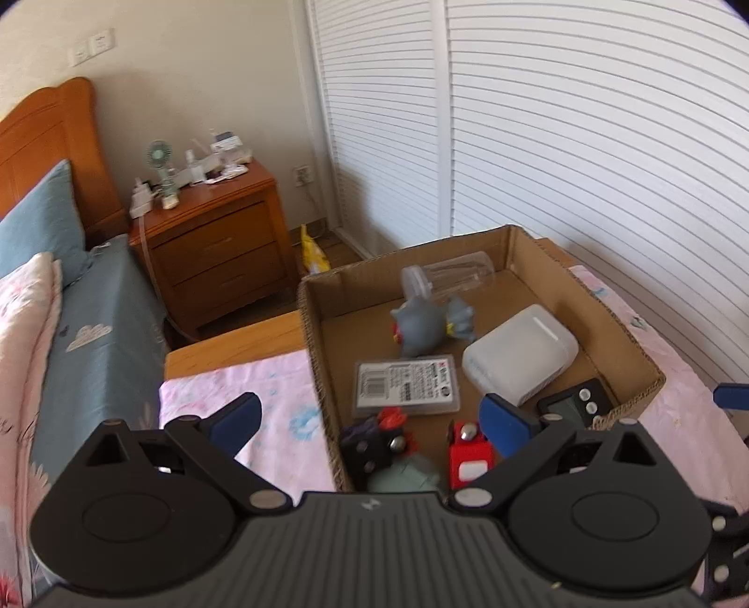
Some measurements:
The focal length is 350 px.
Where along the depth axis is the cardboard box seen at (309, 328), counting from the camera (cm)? about 29.1 cm
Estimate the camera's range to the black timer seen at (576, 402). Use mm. about 250 mm
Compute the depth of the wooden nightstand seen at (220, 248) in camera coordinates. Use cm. about 98.6 cm
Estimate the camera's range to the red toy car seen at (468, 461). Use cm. about 20.0 cm
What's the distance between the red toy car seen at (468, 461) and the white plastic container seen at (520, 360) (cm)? about 9.5 cm
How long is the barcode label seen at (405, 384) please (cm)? about 8.0 cm
